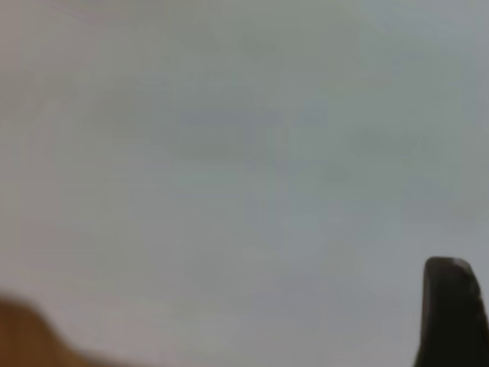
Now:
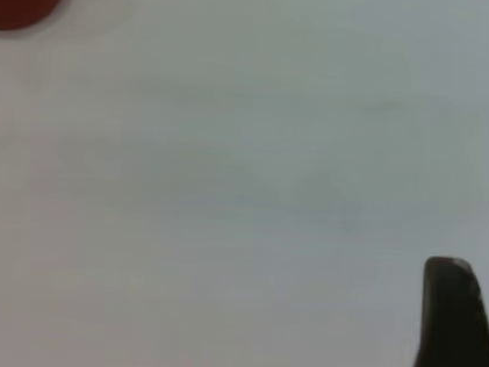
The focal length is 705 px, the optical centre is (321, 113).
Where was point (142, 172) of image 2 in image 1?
[182, 127]
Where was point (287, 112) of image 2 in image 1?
[325, 93]
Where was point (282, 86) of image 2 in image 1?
[325, 68]
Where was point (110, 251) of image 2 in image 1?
[143, 194]
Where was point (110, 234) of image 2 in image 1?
[146, 179]
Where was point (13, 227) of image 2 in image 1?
[60, 157]
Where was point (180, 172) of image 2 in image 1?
[217, 133]
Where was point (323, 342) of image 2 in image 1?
[321, 312]
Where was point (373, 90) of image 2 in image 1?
[409, 86]
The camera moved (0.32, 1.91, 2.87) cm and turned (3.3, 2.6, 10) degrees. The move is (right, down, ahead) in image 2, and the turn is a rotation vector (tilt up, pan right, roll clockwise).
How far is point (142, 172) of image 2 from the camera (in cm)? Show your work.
Match in image 1: (182, 127)
Lens distortion: small
With the camera's turn undone = (182, 127) rotated by (-3.3, -2.6, -10) degrees = (156, 195)
Shift in y = 195 - 172 = 23 px
Pixels from centre = 195 - 113 = 82 px
Depth = (focal length · move down - pixels from centre · move ahead) / shift = (705 · 1.91 - 82 · 2.87) / 23 = (1346.55 - 235.34) / 23 = 1111.21 / 23 = 48.3 cm
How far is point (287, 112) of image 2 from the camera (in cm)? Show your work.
Match in image 1: (325, 93)
Lens distortion: small
With the camera's turn undone = (325, 93) rotated by (-3.3, -2.6, -10) degrees = (293, 136)
Shift in y = 136 - 112 = 24 px
Pixels from centre = 136 - 113 = 23 px
Depth = (focal length · move down - pixels from centre · move ahead) / shift = (705 · 1.91 - 23 · 2.87) / 24 = (1346.55 - 66.01) / 24 = 1280.54 / 24 = 53.4 cm
